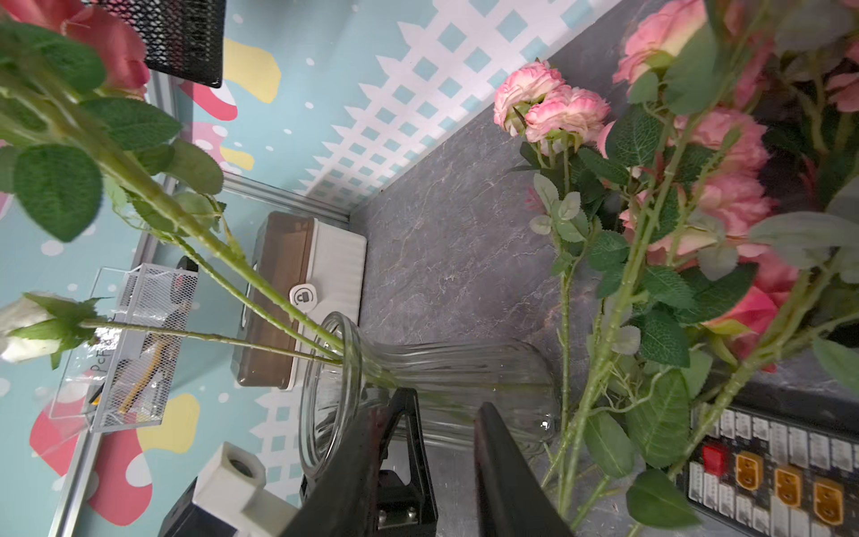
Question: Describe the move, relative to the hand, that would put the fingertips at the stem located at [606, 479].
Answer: Right: 13.7 cm, down: 15.0 cm, forward: 7.1 cm.

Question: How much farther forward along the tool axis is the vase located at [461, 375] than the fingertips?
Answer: 12.1 cm.

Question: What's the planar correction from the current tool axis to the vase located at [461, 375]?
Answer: Right: 3.0 cm, down: 10.3 cm.

